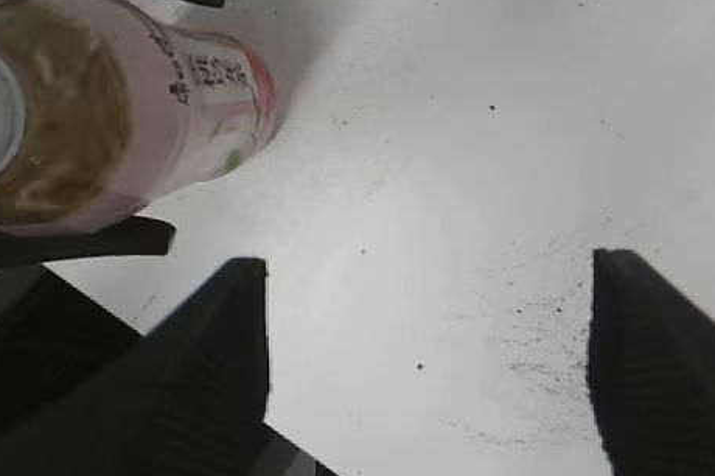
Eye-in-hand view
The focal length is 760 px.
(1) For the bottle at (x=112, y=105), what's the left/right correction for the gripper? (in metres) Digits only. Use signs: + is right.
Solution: -0.072
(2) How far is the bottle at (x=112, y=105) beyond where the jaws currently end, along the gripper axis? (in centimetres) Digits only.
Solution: 6.6
